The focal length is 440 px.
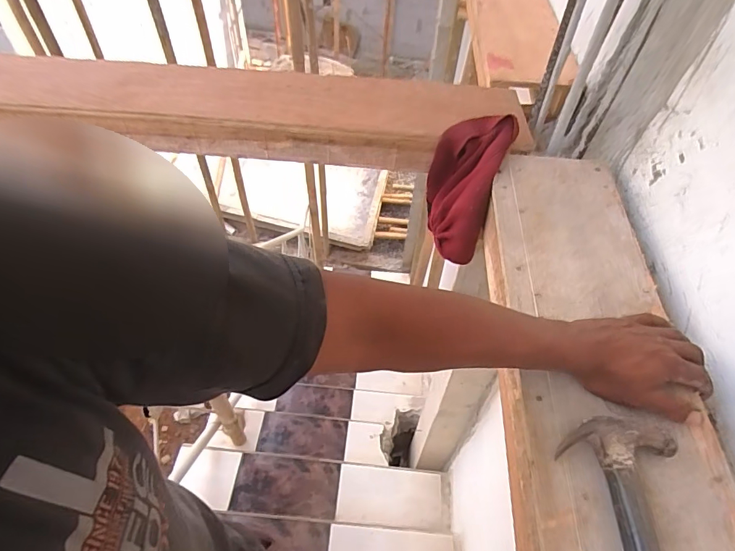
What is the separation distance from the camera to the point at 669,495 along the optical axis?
37.5 centimetres

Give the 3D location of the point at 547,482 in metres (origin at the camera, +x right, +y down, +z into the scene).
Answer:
(0.156, 0.179, 0.379)

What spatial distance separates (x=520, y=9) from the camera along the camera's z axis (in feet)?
3.397

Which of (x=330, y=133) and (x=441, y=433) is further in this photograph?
(x=441, y=433)

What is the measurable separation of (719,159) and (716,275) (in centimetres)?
13.4

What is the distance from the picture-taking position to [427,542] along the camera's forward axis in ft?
4.605

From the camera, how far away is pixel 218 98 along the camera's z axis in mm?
718

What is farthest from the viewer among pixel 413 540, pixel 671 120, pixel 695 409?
pixel 413 540

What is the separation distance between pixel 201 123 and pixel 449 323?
54.0 centimetres

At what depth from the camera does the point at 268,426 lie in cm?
198.0

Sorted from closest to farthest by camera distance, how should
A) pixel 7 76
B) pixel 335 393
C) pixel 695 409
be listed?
1. pixel 695 409
2. pixel 7 76
3. pixel 335 393

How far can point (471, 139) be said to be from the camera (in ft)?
2.272

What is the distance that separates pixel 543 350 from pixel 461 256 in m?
0.318

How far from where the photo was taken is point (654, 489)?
376mm

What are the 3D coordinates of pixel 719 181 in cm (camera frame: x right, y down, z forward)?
(40.4, -10.7, 50.1)

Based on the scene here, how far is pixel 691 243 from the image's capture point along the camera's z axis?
539 mm

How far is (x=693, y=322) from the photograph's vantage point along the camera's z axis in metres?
0.515

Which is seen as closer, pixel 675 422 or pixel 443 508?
pixel 675 422

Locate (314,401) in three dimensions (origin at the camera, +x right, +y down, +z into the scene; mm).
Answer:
(-279, 657, 2288)

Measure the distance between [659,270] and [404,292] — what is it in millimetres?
447

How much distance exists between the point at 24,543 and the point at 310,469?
5.483 ft

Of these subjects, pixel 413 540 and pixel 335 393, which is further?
pixel 335 393

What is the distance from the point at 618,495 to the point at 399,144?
0.551 meters
